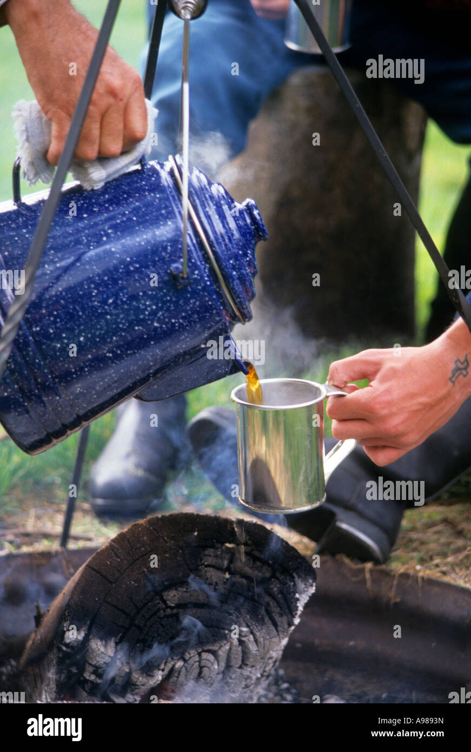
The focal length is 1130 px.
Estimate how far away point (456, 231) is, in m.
1.731
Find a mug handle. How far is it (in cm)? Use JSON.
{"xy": [340, 445], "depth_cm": 104.5}
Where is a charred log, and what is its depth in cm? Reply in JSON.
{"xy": [173, 615], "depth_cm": 107.1}
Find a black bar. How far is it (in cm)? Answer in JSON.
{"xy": [75, 483], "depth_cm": 129.8}
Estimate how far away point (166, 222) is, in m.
0.890
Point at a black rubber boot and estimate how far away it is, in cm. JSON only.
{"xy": [138, 457], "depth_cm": 154.2}
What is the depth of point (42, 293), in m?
0.872
